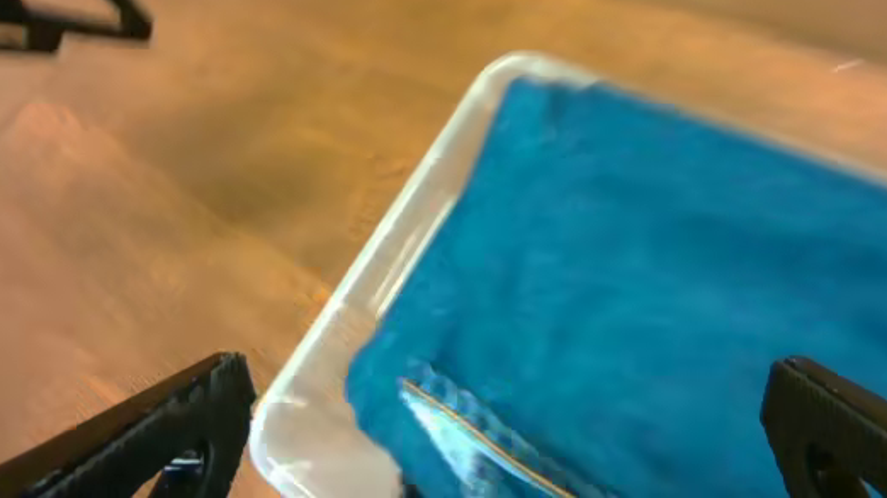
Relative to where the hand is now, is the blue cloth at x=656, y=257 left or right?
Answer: Right, no doubt.
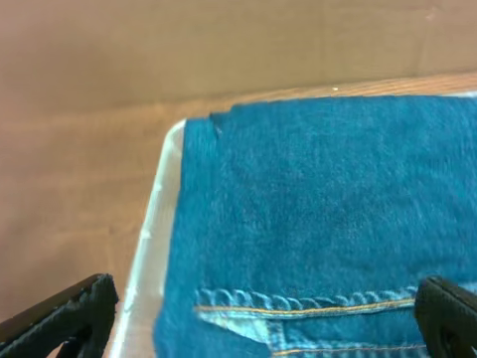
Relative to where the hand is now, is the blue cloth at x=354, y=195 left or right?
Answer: Right, no doubt.
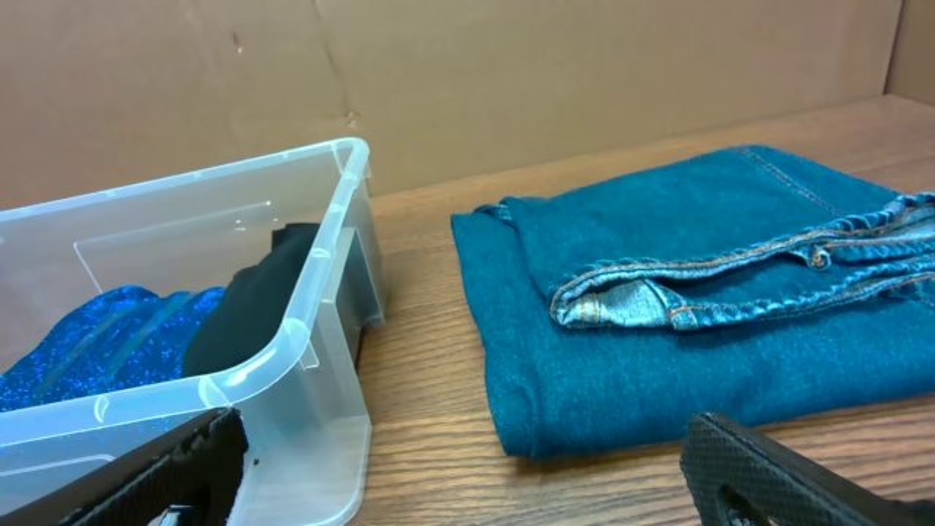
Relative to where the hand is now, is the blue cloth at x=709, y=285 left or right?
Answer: Right, no doubt.
